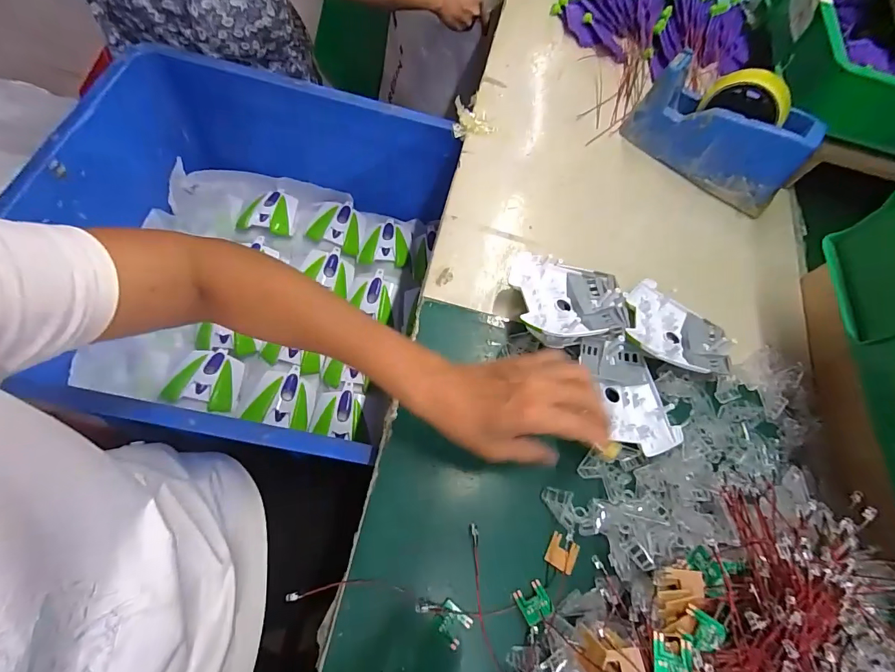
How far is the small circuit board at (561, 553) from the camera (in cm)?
36.1
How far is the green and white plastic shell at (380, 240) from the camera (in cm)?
74.5
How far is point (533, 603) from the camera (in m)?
0.336
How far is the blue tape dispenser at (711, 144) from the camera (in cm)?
51.1
